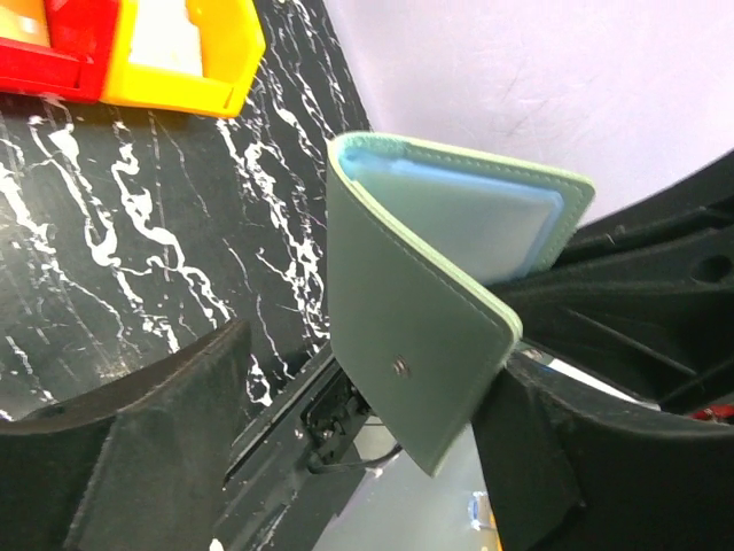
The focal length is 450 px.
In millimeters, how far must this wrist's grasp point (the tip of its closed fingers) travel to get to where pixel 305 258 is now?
338

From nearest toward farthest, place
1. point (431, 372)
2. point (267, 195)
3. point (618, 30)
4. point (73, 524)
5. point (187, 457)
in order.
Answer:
1. point (73, 524)
2. point (187, 457)
3. point (431, 372)
4. point (267, 195)
5. point (618, 30)

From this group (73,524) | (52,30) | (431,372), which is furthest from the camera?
(52,30)

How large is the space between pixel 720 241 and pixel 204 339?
144 millimetres

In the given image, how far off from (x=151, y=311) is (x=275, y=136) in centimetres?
23.6

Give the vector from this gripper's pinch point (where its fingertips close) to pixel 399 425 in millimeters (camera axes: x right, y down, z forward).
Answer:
(17, 34, 11)

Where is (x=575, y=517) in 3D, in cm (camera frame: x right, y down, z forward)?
(3.5, 3.9, 7.2)

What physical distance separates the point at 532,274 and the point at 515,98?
0.486 metres

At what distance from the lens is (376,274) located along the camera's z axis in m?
0.128

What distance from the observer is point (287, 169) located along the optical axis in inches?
18.88

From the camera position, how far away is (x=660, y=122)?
503mm

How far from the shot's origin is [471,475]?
73.0 centimetres

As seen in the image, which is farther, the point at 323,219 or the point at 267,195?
the point at 323,219

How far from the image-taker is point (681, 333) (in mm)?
149

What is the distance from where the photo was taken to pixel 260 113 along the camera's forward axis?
0.460 m

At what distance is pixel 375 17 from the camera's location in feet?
1.982

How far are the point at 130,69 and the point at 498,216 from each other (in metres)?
0.272

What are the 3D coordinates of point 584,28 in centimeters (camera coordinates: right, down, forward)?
(25.5, -28.4, 50.2)

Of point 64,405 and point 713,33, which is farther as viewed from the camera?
point 713,33

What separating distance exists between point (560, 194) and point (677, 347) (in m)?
0.069

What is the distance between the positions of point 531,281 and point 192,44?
35.6 cm

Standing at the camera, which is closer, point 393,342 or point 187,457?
point 187,457

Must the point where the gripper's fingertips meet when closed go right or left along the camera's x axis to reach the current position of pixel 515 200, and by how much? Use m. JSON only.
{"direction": "right", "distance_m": 0.049}

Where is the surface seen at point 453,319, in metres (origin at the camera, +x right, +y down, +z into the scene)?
(0.023, 0.010, 0.108)

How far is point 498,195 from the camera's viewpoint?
0.437ft

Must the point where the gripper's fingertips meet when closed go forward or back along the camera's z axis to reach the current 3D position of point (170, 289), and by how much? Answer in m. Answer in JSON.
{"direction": "forward", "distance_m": 0.194}

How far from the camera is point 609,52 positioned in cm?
49.9
